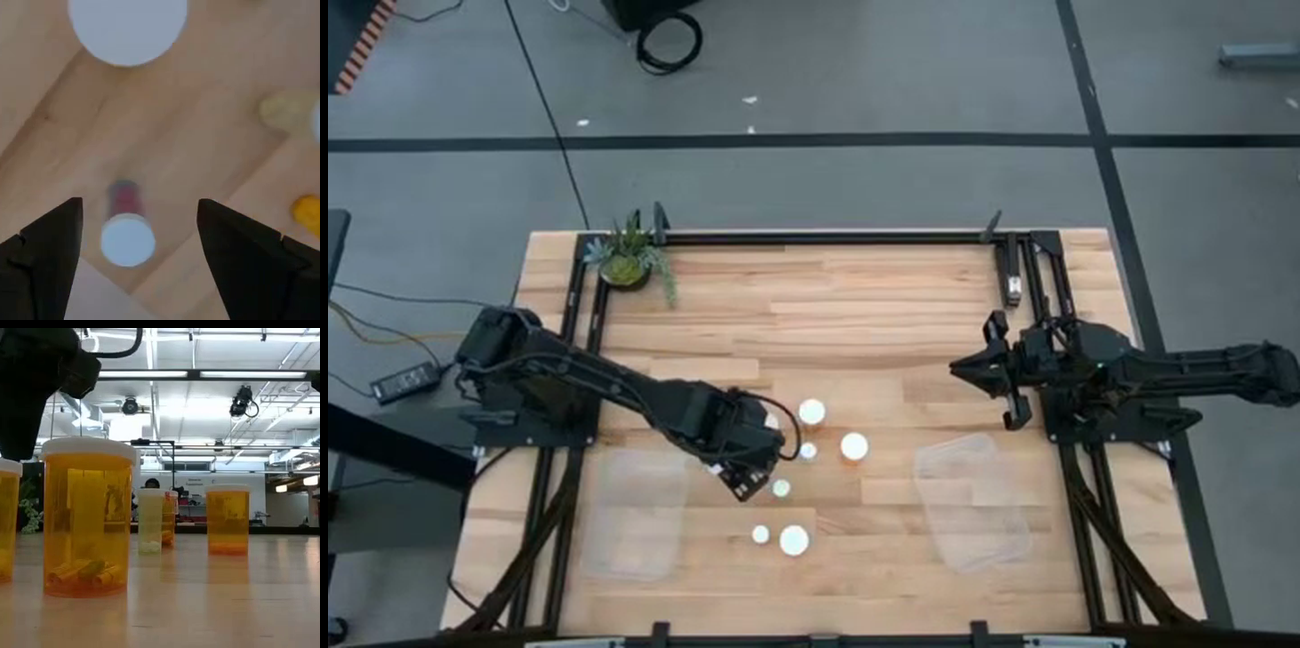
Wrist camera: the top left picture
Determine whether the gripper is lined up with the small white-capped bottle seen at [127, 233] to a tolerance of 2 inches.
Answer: Yes.
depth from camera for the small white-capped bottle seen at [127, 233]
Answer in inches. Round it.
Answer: 5 inches.
